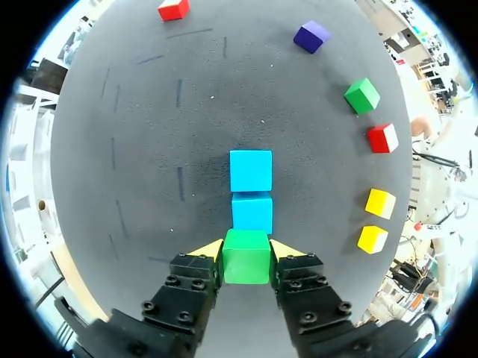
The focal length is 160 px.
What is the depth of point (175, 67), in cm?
12.1
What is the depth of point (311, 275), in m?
0.07
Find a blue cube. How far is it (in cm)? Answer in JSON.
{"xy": [251, 206], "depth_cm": 11.5}
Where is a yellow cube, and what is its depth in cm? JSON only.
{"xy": [377, 198], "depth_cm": 14.4}
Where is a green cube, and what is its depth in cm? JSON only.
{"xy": [246, 249], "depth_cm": 8.8}
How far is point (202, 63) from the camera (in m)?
0.12
